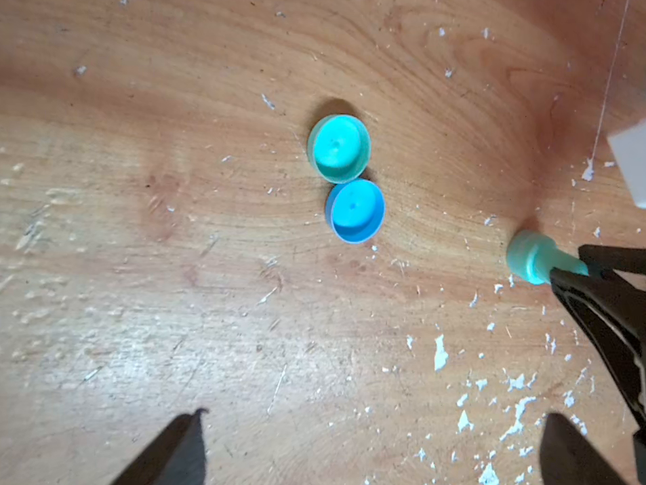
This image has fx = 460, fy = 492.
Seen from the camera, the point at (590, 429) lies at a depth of 35.3 centimeters.
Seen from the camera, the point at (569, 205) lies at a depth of 26.8 centimeters.
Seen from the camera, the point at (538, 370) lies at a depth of 30.1 centimeters.
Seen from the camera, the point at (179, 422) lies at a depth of 9.9 centimeters.
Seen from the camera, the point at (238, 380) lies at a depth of 20.7 centimeters.
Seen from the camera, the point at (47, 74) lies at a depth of 14.3 centimeters.
